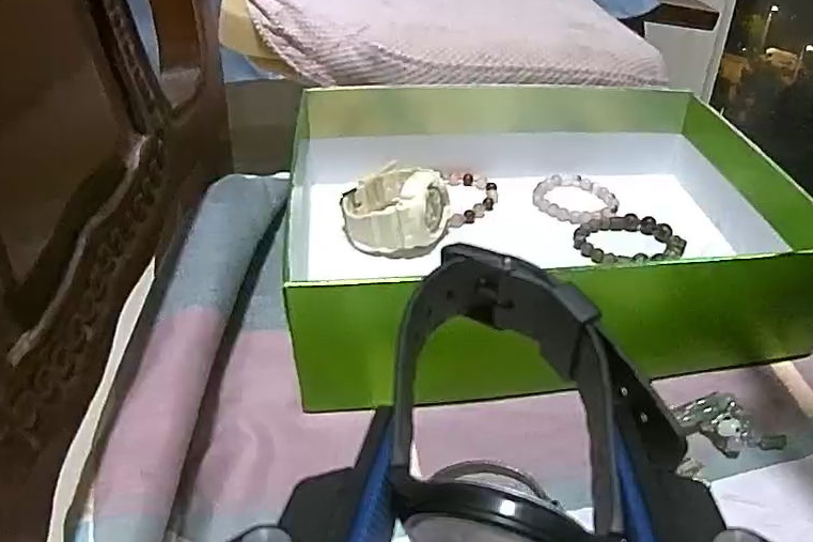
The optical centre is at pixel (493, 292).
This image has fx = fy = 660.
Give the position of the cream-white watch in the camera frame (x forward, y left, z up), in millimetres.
[361, 53, 27]

